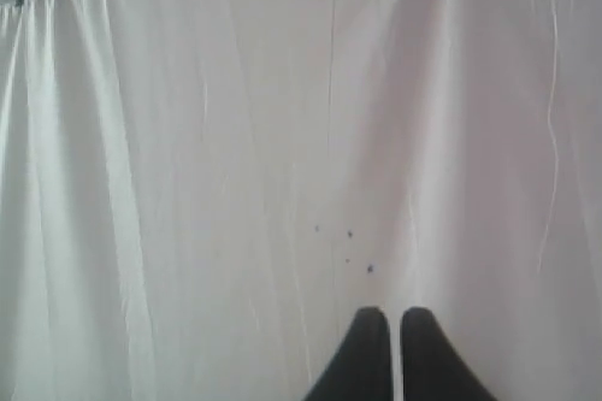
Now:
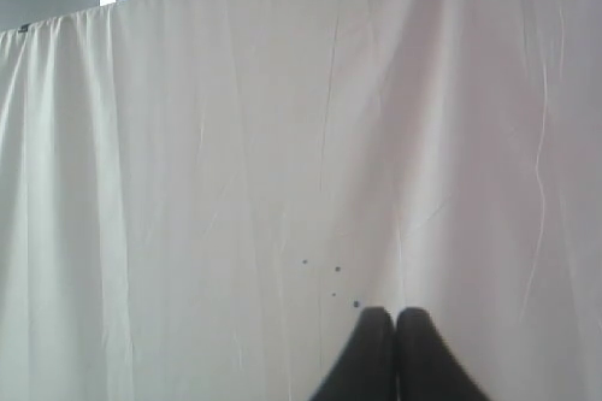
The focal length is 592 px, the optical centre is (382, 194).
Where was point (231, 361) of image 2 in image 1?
[248, 331]
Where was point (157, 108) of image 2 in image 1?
[158, 78]
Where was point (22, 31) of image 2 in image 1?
[18, 5]
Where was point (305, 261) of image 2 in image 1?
[316, 228]
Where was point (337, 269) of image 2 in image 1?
[350, 234]
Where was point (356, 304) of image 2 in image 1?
[370, 269]
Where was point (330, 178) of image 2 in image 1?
[338, 142]
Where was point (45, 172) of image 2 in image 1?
[51, 148]
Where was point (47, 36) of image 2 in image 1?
[43, 8]
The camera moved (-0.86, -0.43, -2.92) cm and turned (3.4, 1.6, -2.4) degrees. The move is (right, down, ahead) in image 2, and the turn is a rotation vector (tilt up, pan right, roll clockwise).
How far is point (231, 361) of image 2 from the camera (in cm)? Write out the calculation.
Match in image 1: (248, 331)
Lens distortion: small
Corrected for the turn = (248, 331) rotated by (-3.4, -1.6, 2.4) degrees = (222, 363)
Parallax in x = 222 − 231 = -9 px, too small to triangulate
Depth by eye ≈ 101.0 cm
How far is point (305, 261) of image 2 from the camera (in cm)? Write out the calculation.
Match in image 1: (316, 228)
Lens distortion: small
Corrected for the turn = (316, 228) rotated by (-3.4, -1.6, 2.4) degrees = (297, 260)
Parallax in x = 297 − 305 = -8 px, too small to triangulate
Depth by eye ≈ 97.2 cm
